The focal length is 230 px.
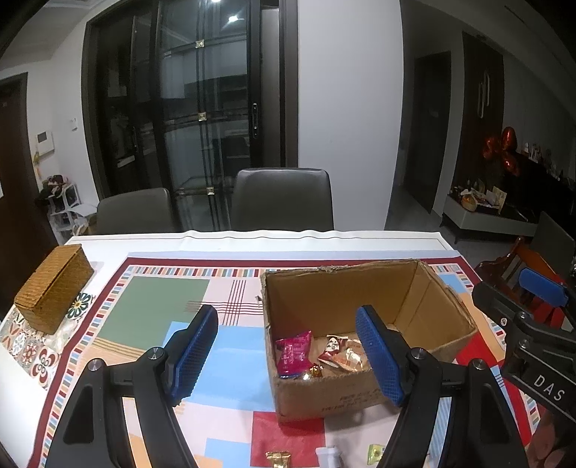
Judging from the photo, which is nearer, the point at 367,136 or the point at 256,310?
the point at 256,310

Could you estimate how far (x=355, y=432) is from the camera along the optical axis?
0.210 m

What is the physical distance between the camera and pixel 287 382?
0.503 feet

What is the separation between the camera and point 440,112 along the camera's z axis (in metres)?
2.053

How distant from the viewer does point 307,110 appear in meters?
1.114

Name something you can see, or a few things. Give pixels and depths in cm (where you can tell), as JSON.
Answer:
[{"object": "gold wrapper", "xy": [279, 463]}, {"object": "pink snack packet", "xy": [294, 351], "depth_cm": 29.5}, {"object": "woven wicker box", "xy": [53, 287]}, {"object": "open cardboard box", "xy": [431, 308], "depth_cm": 26.9}, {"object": "green packet", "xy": [375, 452]}]

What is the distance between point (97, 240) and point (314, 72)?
1.270m

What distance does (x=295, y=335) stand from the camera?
1.105 ft

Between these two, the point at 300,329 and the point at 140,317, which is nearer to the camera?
the point at 300,329

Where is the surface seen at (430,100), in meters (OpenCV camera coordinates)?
(1.866, -1.797, 2.219)

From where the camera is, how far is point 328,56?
37.04 inches

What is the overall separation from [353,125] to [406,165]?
8.271 feet

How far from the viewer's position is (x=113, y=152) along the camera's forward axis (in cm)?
143.2

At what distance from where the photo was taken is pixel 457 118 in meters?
1.715

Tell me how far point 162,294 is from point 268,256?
0.268m

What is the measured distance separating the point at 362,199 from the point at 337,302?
117.3cm

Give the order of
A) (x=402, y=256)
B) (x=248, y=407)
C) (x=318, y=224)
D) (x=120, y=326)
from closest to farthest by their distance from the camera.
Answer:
1. (x=248, y=407)
2. (x=120, y=326)
3. (x=402, y=256)
4. (x=318, y=224)

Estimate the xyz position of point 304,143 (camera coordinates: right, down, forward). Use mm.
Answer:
(93, -508, 1209)
